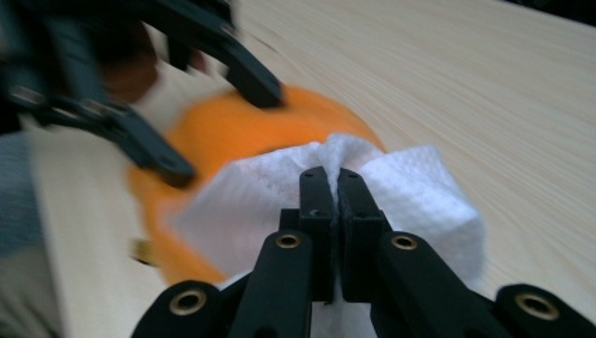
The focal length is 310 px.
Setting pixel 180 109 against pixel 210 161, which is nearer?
pixel 210 161

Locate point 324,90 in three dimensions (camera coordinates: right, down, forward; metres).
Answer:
(0.026, -0.078, 0.307)

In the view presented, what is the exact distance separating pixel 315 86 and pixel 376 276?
10.41 inches

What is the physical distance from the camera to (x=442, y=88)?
303 millimetres

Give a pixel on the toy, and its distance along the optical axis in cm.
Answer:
(225, 133), 12.6 cm

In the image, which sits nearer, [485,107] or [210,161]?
[210,161]

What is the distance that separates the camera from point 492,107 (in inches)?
11.04

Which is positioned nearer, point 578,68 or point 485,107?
point 485,107

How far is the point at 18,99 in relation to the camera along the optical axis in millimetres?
114

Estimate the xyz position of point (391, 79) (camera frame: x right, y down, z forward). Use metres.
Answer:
(0.097, -0.093, 0.317)

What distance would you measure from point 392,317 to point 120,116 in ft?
0.393

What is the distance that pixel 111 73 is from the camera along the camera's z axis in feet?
0.557

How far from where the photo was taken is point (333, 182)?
0.099 meters

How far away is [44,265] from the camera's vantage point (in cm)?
28.7

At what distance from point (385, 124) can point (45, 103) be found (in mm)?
233

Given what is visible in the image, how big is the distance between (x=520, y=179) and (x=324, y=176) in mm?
201

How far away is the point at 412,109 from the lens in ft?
0.927

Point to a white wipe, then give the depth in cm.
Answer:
(413, 190), 9.7 cm

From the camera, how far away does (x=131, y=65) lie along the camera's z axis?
0.573 ft
